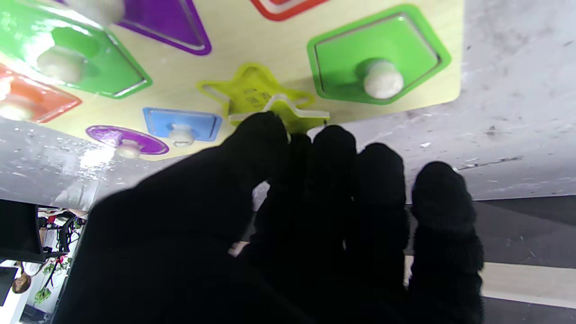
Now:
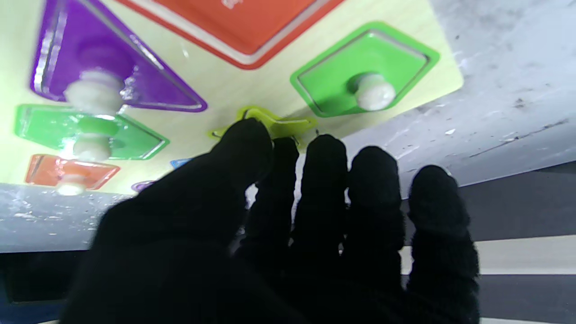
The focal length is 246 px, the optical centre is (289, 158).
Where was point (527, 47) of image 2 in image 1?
[519, 76]
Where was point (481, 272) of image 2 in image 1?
hidden
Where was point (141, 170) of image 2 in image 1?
[106, 111]
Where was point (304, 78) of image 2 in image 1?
[320, 48]
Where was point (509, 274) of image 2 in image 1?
hidden
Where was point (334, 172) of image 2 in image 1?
moved
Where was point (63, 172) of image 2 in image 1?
[9, 90]
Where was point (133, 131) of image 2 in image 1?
[115, 58]
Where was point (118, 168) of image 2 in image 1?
[79, 101]
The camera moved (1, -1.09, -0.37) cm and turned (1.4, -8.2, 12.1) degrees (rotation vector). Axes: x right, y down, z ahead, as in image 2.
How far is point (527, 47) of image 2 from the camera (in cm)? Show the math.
In image 1: (519, 76)
Lens distortion: small
Without the rotation = (519, 76) rotated by (-1.4, 8.2, -12.1) degrees = (565, 13)
Parallax in x = 565 − 527 = 38 px
Pixels from centre = 565 − 289 = 276 px
Depth = (focal length × move right − pixels from centre × move ahead) ÷ parallax = (246 × 1 − 276 × (-0.37)) ÷ 38 = (246 − (-102.12)) ÷ 38 = 348.12 ÷ 38 = 9.2 cm
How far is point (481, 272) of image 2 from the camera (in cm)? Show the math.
In image 1: hidden, so can't triangulate
Depth ≈ 29.8 cm
